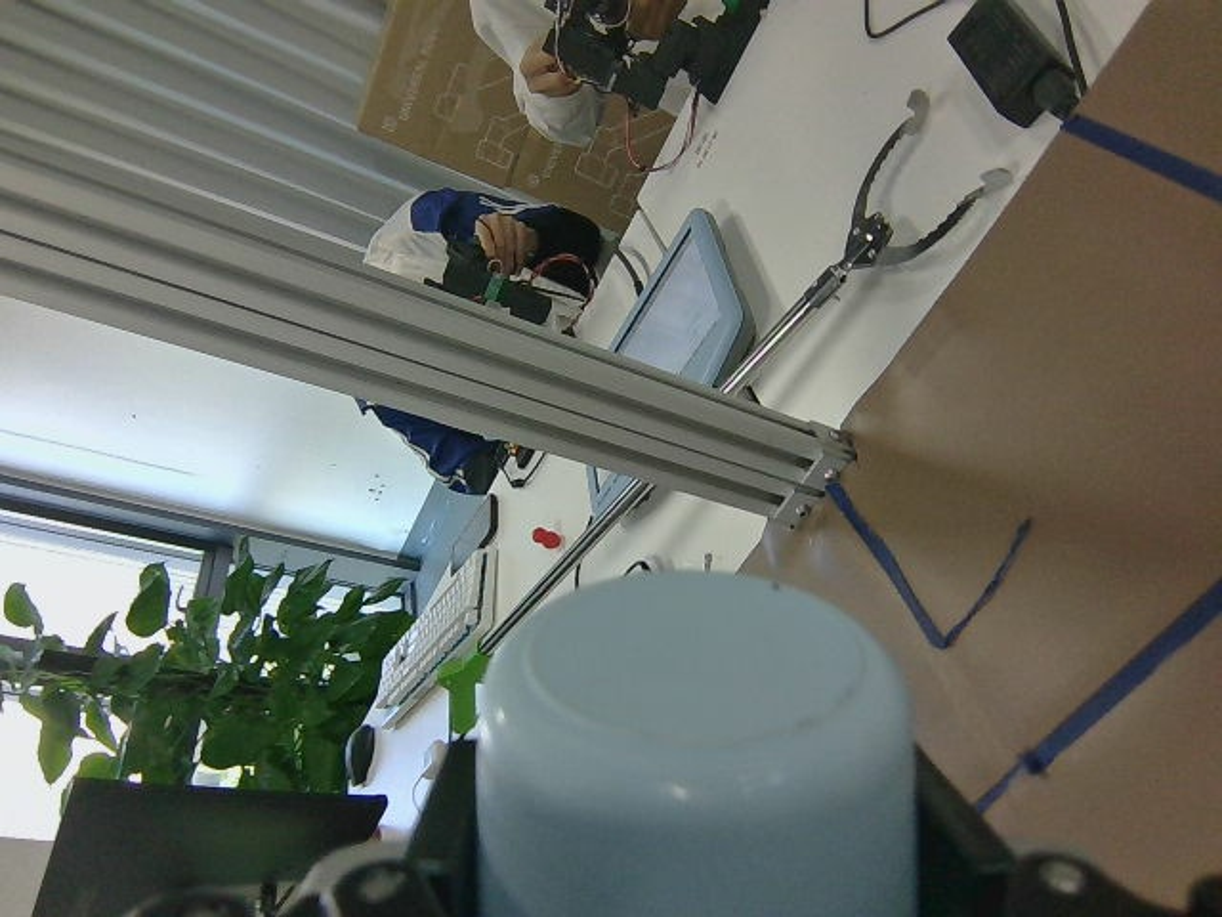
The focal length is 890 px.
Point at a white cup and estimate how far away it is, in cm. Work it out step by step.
Location: (697, 734)
Opposite edges: (480, 745), (911, 745)
Apparent size = 911 − 480 = 431 px
Physical size ≈ 5.4 cm
Distance = focal length × physical size ÷ apparent size = 890 × 5.4 ÷ 431 = 11.2 cm
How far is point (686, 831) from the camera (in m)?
0.096
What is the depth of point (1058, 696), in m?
0.399
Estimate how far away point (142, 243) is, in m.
0.390
